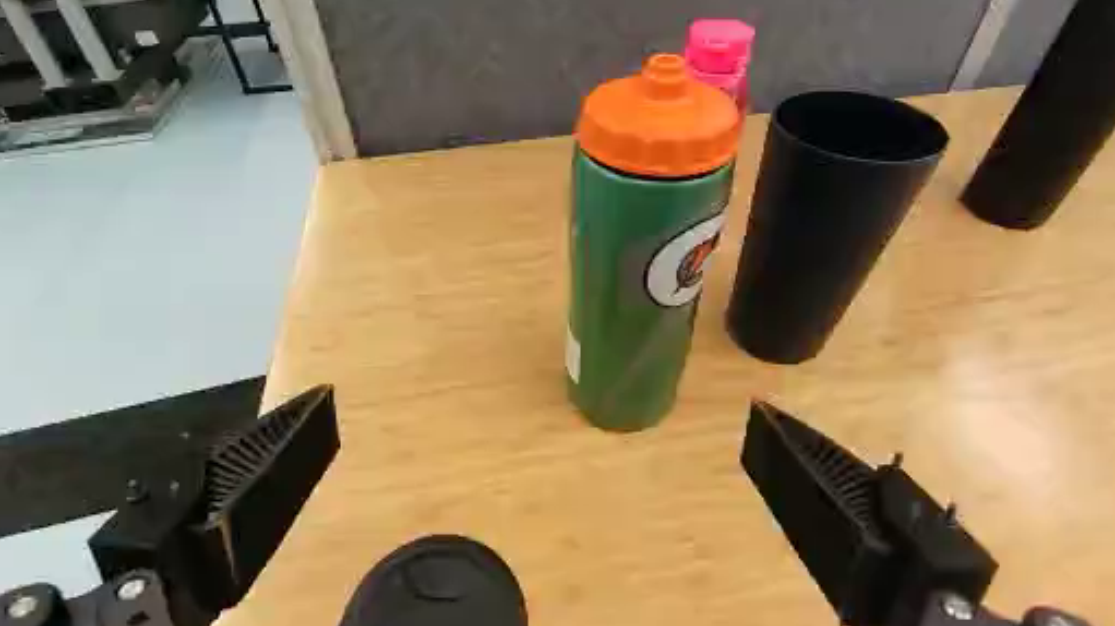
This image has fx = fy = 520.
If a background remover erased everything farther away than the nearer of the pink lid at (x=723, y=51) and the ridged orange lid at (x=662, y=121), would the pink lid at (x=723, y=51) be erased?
yes
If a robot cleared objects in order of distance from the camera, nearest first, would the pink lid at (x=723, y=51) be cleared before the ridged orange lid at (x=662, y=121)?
no
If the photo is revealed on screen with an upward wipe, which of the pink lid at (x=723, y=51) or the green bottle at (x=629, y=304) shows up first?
the green bottle
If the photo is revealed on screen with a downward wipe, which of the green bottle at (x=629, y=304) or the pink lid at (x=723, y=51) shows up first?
the pink lid
